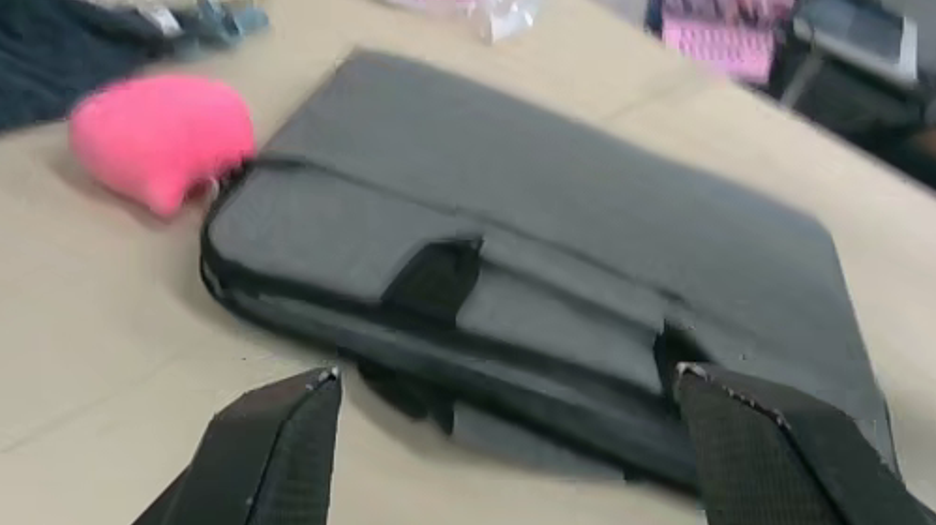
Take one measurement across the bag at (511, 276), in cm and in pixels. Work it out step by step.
Physical size: about 38.3 cm
Opposite edges: (246, 175), (887, 421)
Size in pixels = sqrt((887 - 246)^2 + (421 - 175)^2) = 687 px
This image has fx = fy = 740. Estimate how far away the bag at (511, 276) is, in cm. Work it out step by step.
Distance from the camera = focal length * physical size / size in pixels = 740 * 38.3 / 687 = 41.3 cm
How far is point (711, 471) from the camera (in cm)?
9.2
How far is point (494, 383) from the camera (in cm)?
36.1
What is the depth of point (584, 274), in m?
0.405
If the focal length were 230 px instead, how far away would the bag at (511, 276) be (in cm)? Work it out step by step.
Distance from the camera = focal length * physical size / size in pixels = 230 * 38.3 / 687 = 12.8 cm
